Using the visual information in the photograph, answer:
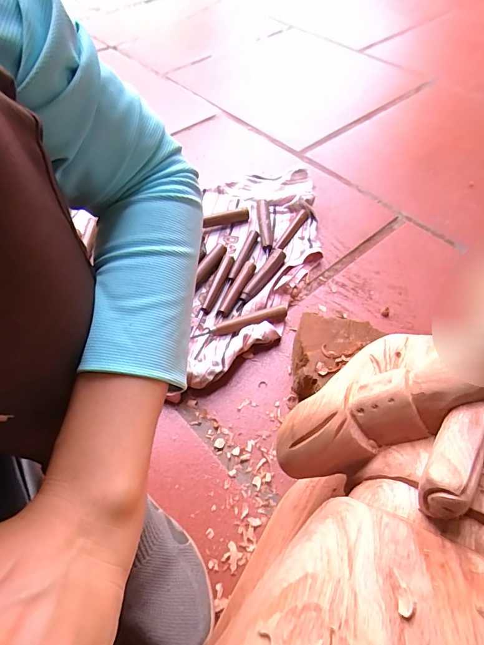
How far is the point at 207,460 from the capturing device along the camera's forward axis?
0.46 m

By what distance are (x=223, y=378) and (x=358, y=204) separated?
478 mm

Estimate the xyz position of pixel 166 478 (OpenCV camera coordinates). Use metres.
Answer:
(-0.085, 0.177, 0.445)

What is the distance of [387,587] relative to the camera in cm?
18.0

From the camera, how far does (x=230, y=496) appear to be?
43.7cm

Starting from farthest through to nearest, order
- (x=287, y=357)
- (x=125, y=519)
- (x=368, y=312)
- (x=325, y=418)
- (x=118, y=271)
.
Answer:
(x=368, y=312), (x=287, y=357), (x=325, y=418), (x=118, y=271), (x=125, y=519)

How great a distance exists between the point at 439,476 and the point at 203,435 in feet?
1.09

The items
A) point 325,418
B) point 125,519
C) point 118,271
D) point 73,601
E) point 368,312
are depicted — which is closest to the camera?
point 73,601

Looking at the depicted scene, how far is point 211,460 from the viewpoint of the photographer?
46.2cm

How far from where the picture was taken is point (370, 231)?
72.6 centimetres

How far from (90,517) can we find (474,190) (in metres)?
0.94

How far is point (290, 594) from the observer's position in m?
0.19

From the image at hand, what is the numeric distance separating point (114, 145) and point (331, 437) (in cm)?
20.6

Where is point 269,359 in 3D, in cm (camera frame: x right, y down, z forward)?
(3.9, 5.2, 54.8)

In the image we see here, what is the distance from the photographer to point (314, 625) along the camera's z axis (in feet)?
0.58

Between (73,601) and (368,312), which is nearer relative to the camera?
(73,601)

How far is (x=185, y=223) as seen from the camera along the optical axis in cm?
23.3

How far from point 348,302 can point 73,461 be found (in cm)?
51.2

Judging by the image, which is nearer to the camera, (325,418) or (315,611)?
(315,611)

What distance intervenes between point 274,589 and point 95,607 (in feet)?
0.32

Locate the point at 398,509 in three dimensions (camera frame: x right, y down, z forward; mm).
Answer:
(84, 100, 210)

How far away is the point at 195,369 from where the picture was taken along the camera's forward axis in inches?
19.44

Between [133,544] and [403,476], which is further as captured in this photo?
[403,476]
